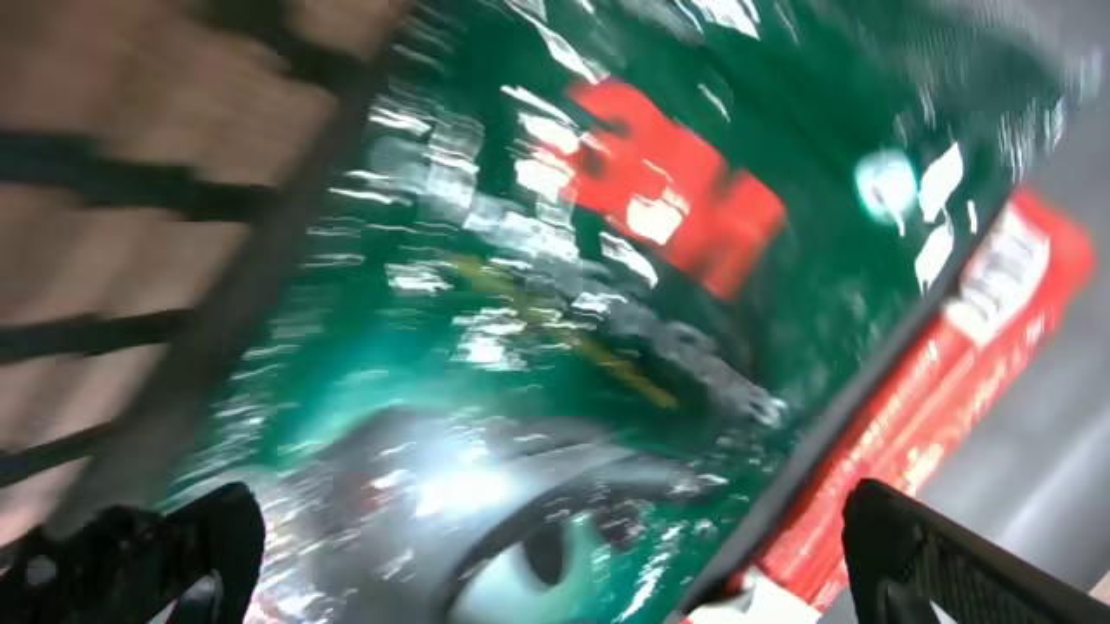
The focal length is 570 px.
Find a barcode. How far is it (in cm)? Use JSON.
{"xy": [1008, 267], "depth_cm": 14.5}
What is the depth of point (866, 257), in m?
0.143
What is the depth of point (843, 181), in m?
0.140
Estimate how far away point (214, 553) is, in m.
0.073
